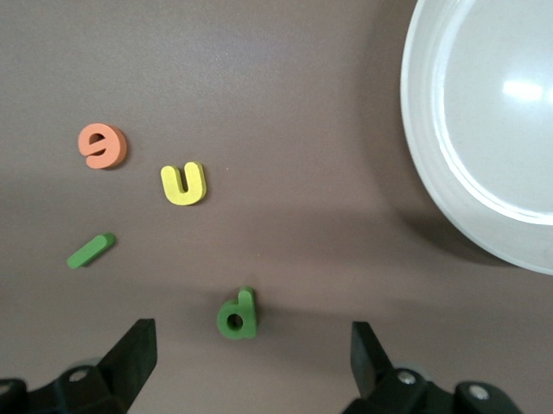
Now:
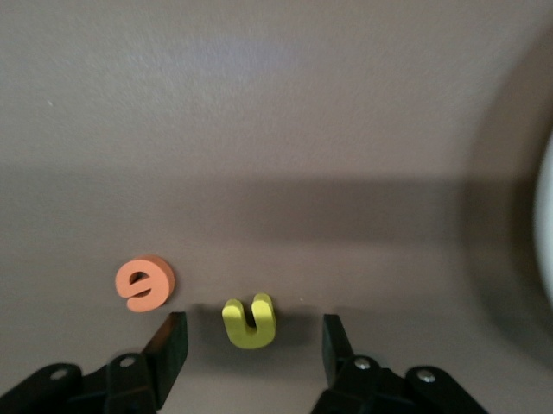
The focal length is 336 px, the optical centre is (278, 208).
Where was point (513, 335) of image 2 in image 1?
[400, 210]
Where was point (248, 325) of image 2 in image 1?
[183, 189]
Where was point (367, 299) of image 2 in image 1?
[281, 172]
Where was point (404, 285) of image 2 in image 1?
[311, 161]
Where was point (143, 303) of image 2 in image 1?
[99, 161]
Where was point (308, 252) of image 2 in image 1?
[234, 128]
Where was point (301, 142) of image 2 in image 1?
[230, 35]
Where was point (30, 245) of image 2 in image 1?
[14, 112]
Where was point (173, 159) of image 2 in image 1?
[130, 44]
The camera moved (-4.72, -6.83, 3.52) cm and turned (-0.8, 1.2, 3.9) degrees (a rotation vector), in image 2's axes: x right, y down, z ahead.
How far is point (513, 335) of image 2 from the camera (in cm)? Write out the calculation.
Same point in image 1: (400, 210)
Lens distortion: small
Without the rotation = (400, 210) rotated by (0.8, -1.2, -3.9) degrees = (392, 197)
Disparity in y = 197 - 335 = -138 px
Pixels from centre = 197 - 208 = -11 px
Depth = (focal length * move down - pixels from centre * move ahead) / disparity = (336 * (-6.83) - (-11) * 3.52) / (-138) = (-2294.88 - (-38.72)) / (-138) = -2256.16 / (-138) = 16.3 cm
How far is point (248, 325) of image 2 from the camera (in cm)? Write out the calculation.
Same point in image 1: (183, 189)
Lens distortion: small
Without the rotation = (183, 189) rotated by (0.8, -1.2, -3.9) degrees = (174, 191)
Disparity in y = 191 - 325 = -134 px
Pixels from centre = 191 - 208 = -17 px
Depth = (focal length * move down - pixels from centre * move ahead) / disparity = (336 * (-6.83) - (-17) * 3.52) / (-134) = (-2294.88 - (-59.84)) / (-134) = -2235.04 / (-134) = 16.7 cm
